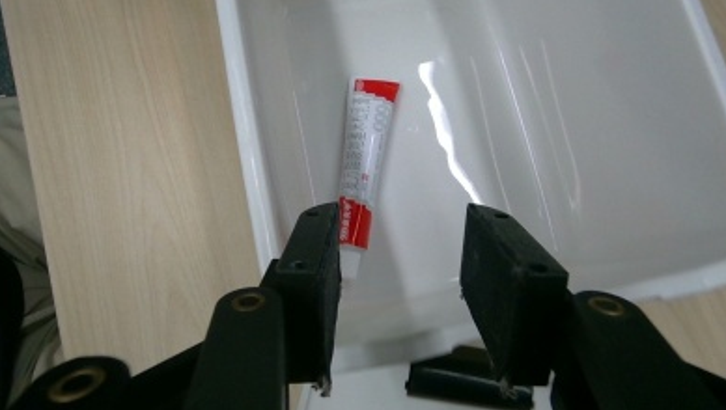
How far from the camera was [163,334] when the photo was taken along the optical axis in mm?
244

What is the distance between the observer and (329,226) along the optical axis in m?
0.092

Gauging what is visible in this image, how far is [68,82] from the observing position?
0.896ft

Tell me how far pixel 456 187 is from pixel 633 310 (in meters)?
0.206

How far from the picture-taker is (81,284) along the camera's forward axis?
9.74 inches

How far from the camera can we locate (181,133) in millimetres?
270

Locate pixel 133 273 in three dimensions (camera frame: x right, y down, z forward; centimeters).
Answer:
(-14.3, 4.2, 25.0)

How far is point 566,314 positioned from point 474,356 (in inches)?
7.04

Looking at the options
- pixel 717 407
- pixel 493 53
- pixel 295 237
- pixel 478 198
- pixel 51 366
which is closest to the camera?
pixel 717 407

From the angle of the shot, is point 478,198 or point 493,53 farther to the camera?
point 493,53

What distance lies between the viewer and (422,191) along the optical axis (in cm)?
26.7

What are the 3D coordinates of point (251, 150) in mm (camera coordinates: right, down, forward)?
(-38, -19, 137)

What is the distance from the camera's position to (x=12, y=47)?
276mm

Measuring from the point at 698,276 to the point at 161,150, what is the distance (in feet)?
0.946

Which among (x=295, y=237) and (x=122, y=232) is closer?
(x=295, y=237)

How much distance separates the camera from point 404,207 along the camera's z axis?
264 millimetres

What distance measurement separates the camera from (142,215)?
0.258 meters

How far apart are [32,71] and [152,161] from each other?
0.107m

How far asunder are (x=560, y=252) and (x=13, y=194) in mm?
421

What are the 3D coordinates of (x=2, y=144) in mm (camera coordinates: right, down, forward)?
(-292, -49, 325)

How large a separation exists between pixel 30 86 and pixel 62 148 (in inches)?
2.01

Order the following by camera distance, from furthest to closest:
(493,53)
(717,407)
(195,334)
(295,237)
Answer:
(493,53)
(195,334)
(295,237)
(717,407)

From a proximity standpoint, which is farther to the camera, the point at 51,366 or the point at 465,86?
the point at 51,366
